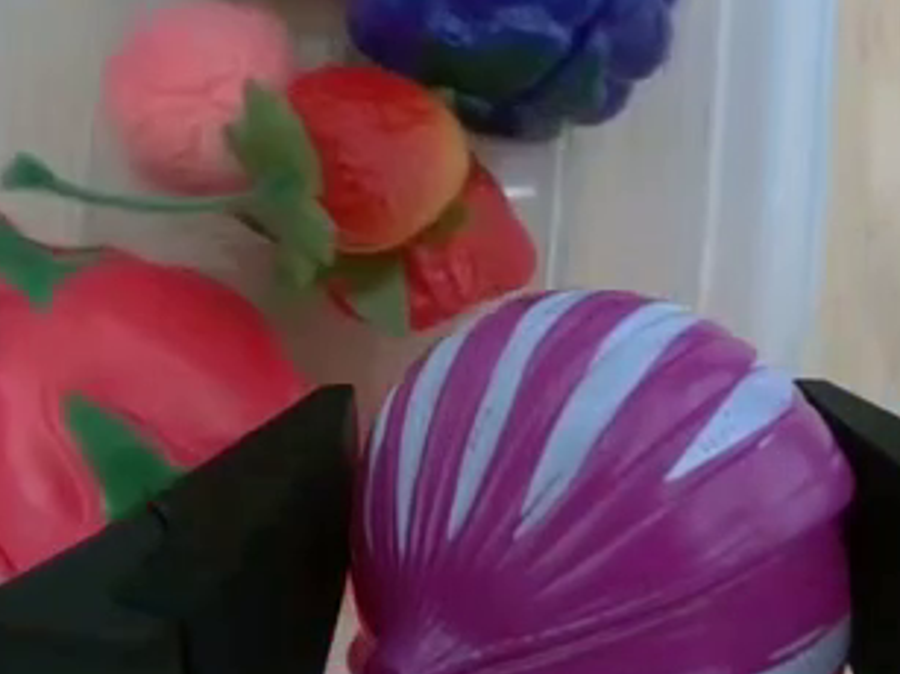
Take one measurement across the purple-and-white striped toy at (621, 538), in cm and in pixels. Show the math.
True size ~ 4.3 cm
Edge pixels: (355, 532), (839, 543)
Size in the image = sqrt((839 - 355)**2 + (543 - 532)**2) = 484 px
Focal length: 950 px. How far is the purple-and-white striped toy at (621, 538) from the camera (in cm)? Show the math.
Depth = focal length * true size / size in the image = 950 * 4.3 / 484 = 8.4 cm
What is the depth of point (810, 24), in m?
0.182
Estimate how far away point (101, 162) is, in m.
0.157
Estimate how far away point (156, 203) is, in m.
0.140
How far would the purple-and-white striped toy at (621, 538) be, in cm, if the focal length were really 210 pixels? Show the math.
Depth = focal length * true size / size in the image = 210 * 4.3 / 484 = 1.9 cm
